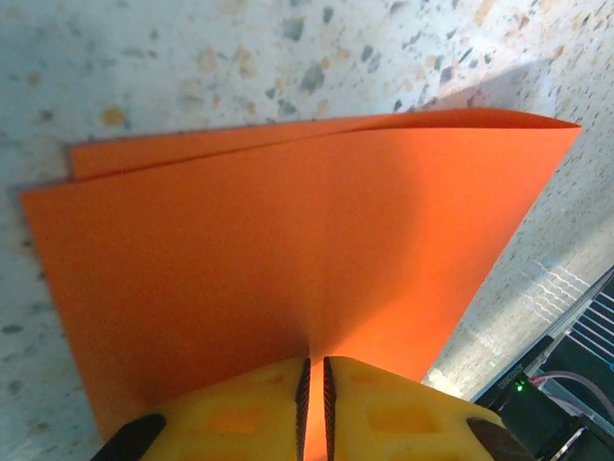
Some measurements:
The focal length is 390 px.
Is the surface at x=280, y=255 out past 5.5 inches from the camera? (yes/no) no
How much more distant from the viewpoint is the surface at x=516, y=357 than the surface at x=510, y=245 (inches)? Tell me briefly. Roughly 10.2 inches.
Work out which of the surface at x=453, y=161 and the surface at x=582, y=454 is closer to the camera. Tell me briefly. The nearer one is the surface at x=453, y=161.
Tell me the distance from the viewpoint to the surface at x=417, y=161. Give it in inches. Tell me briefly. Maybe 2.8 inches.
So how far away from us is the surface at x=457, y=333 in this picture (inches)? Tell me briefly. I'd say 7.0 inches.
How far off is the surface at x=516, y=357 from the surface at x=417, y=161 (inches)? Tell me briefly. Somewhere around 16.7 inches.
